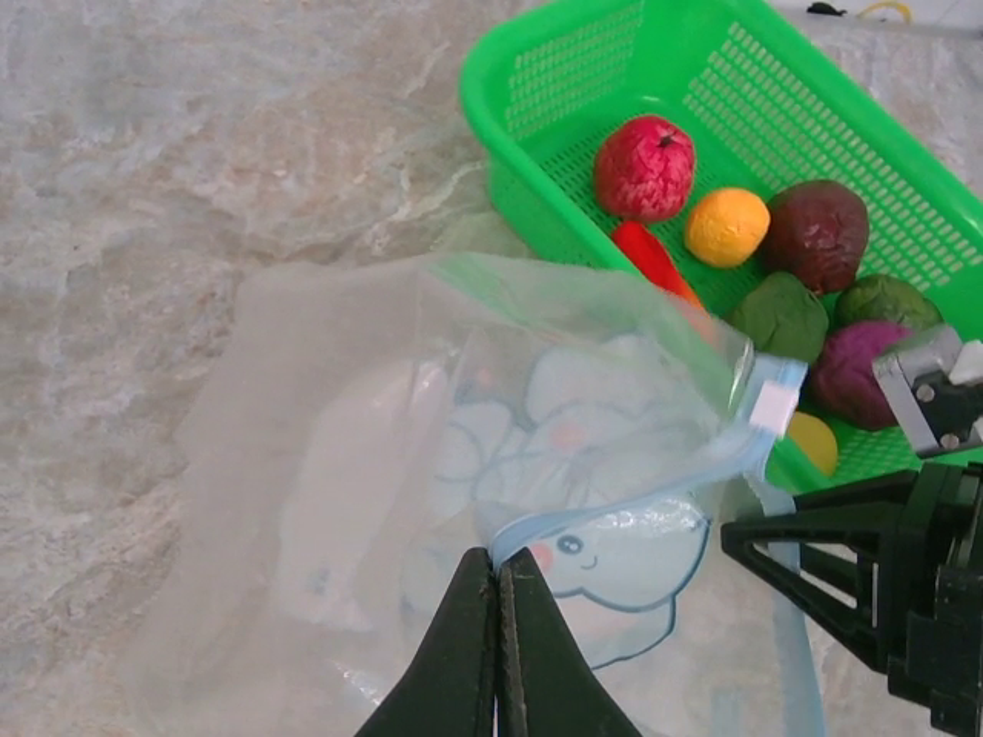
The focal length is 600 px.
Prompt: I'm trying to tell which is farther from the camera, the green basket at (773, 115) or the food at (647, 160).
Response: The green basket

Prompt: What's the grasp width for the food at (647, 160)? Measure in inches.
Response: Approx. 2.7 inches

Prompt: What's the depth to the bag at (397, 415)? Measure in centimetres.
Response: Approx. 33.3 centimetres

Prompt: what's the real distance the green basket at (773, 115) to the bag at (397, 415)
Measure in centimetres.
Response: Approx. 36.9 centimetres

